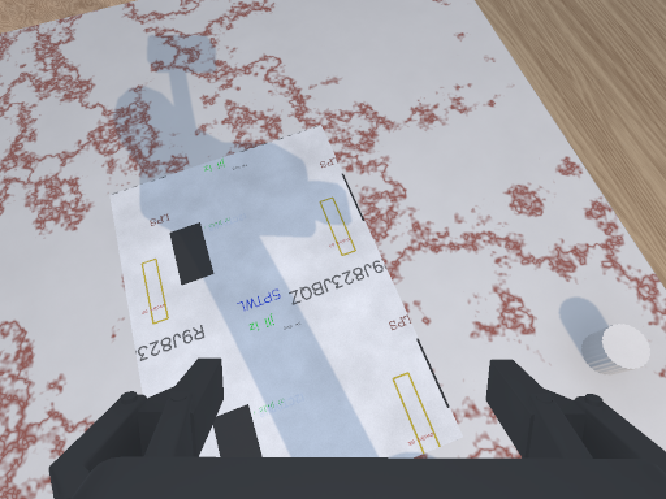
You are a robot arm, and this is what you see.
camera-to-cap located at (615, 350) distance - 28.1 cm
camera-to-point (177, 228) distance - 37.1 cm
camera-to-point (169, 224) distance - 37.3 cm
